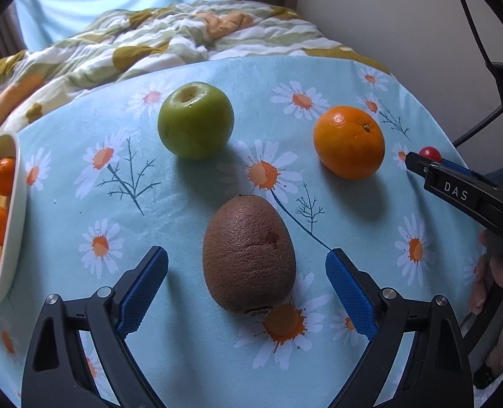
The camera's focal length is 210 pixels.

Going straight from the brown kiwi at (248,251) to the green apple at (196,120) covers 78 mm.
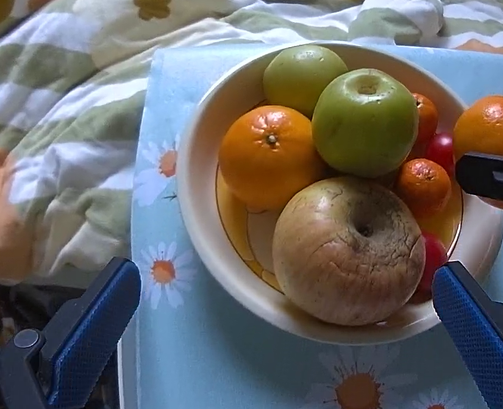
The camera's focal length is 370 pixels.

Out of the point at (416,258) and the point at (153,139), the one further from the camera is the point at (153,139).
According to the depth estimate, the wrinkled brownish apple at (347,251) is 143 mm from the camera.
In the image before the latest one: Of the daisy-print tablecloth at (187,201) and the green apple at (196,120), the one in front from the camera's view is the green apple.
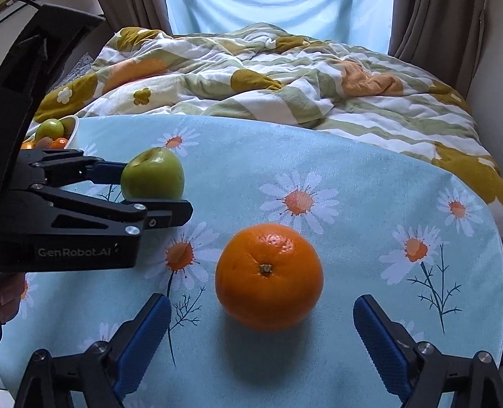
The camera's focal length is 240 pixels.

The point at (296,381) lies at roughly 109 mm from the camera.
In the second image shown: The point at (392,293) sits 142 mm from the camera.
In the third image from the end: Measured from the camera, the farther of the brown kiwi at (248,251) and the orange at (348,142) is the orange.
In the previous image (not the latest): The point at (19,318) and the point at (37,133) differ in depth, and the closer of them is the point at (37,133).
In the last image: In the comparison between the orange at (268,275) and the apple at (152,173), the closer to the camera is the orange.
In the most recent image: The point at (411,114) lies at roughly 538 mm from the camera.
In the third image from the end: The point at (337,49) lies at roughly 420 mm from the camera.
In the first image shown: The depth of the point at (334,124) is 130 mm.
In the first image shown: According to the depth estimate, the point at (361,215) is 150 mm from the camera.
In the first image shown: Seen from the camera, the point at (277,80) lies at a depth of 195 mm.
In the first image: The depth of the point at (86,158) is 137 mm.
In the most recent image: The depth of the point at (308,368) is 113 mm.
